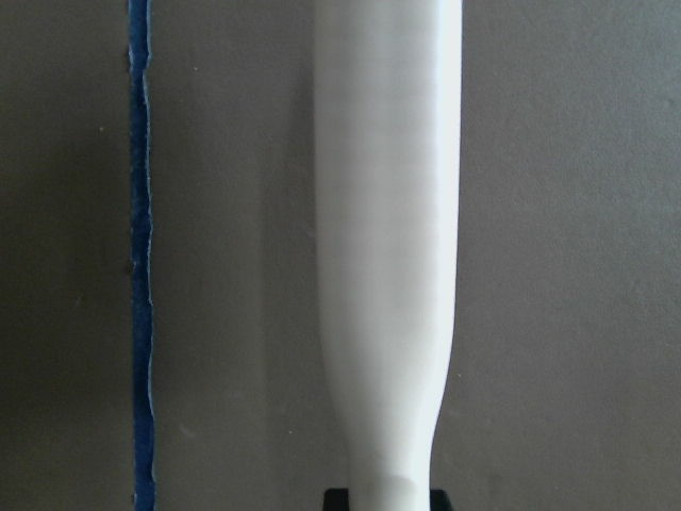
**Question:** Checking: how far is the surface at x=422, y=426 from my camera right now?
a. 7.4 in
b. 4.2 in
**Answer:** b

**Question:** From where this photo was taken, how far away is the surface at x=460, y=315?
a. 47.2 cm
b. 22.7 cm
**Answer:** b

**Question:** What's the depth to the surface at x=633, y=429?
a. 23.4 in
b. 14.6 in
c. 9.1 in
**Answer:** c

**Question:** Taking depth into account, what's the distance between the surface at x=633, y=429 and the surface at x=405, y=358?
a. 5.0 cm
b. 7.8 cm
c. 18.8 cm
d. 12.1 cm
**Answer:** c

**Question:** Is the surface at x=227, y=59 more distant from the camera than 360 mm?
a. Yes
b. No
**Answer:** b

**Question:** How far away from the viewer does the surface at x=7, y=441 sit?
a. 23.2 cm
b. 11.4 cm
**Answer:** a

